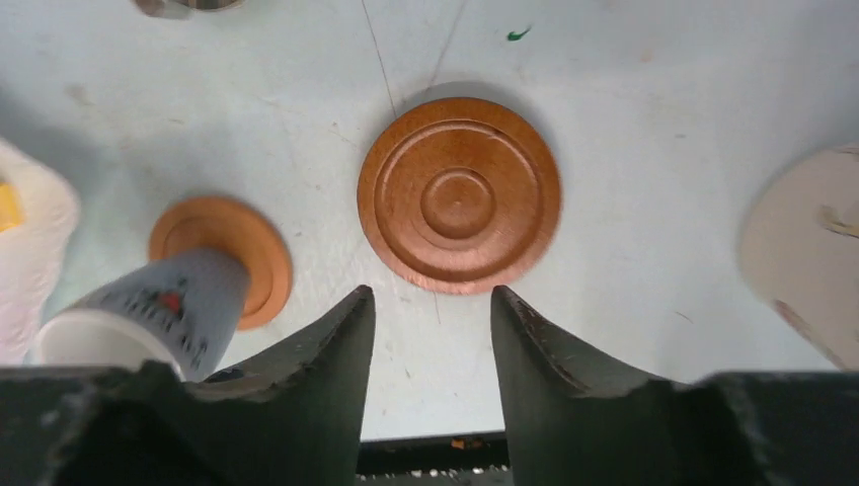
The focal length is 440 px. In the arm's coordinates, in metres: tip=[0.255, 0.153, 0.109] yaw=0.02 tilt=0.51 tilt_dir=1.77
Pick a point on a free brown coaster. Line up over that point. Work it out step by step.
Free brown coaster: at (459, 194)
Going straight down, the gripper lands at: (451, 209)
Offset right in the picture: about 0.005 m
Offset up in the picture: about 0.008 m
Picture right, in the arm's axes = (cos(yaw), sin(yaw)) = (cos(0.02), sin(0.02)) = (1.000, 0.020)
Picture up, in the arm's axes = (-sin(yaw), cos(yaw)) = (-0.020, 1.000)
Move = offset right * picture right + offset up * picture up = 0.005 * (1.000, 0.020) + 0.008 * (-0.020, 1.000) = (0.005, 0.008) m
New position = tip + move = (0.255, 0.153) + (0.005, 0.008) = (0.260, 0.161) m
Distance to move = sqrt(0.005^2 + 0.008^2) = 0.009 m
Already lined up (within 0.02 m)? 0.009 < 0.02, so yes
